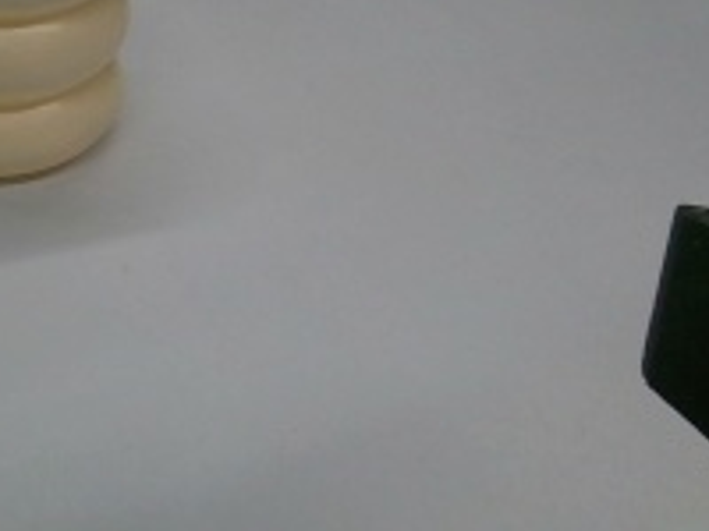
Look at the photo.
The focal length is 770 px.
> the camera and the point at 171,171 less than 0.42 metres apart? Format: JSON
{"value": true}
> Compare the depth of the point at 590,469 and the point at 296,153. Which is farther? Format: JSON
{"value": "point at 296,153"}
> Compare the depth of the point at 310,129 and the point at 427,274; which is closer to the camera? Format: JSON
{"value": "point at 427,274"}
